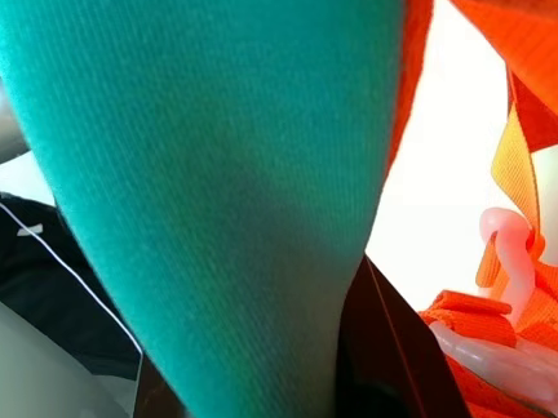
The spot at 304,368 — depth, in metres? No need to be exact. 0.06
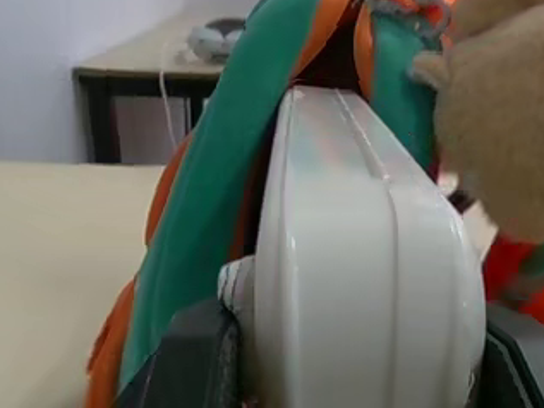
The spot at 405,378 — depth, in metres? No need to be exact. 0.07
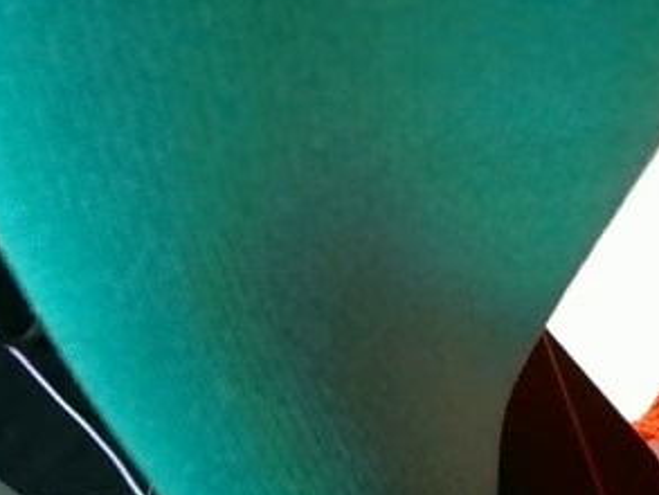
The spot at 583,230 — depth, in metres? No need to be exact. 0.06
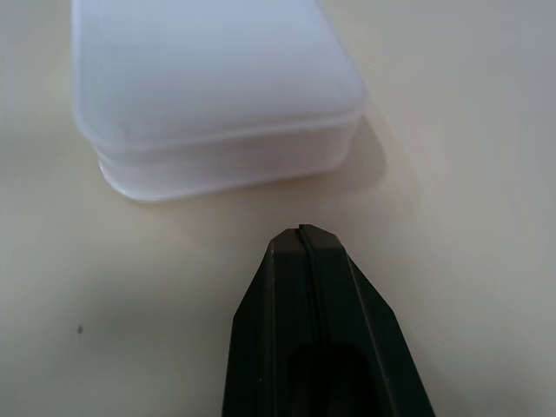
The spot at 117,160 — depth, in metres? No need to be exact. 0.09
